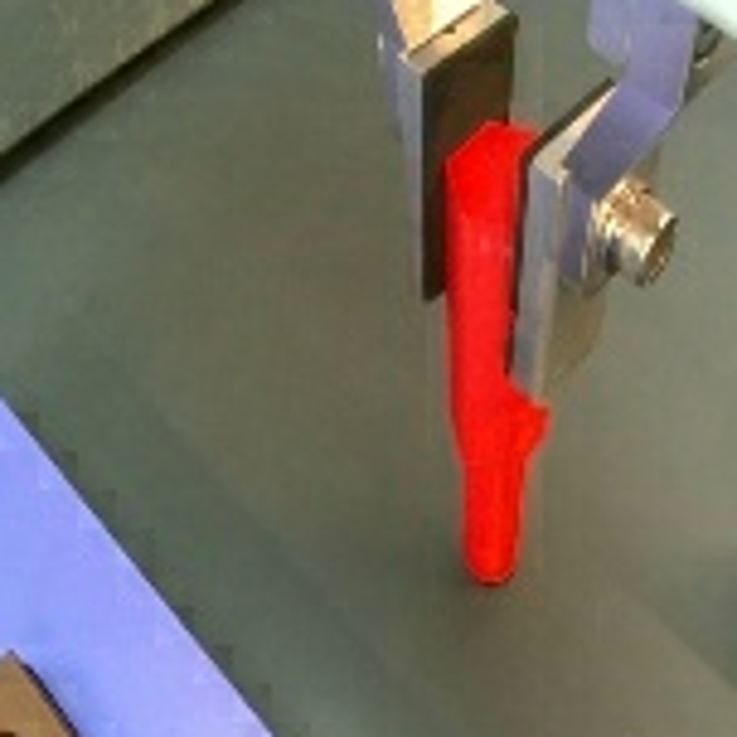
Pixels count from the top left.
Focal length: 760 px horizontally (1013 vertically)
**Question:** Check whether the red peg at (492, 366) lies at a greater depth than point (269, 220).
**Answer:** no

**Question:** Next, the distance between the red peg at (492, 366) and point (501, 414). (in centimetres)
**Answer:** about 1.3 cm

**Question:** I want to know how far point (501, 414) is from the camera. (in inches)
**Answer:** about 6.6 in

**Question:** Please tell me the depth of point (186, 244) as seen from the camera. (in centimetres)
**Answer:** about 27.8 cm

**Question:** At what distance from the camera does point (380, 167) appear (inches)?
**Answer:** about 11.4 in

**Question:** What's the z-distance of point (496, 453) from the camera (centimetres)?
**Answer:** about 17.6 cm

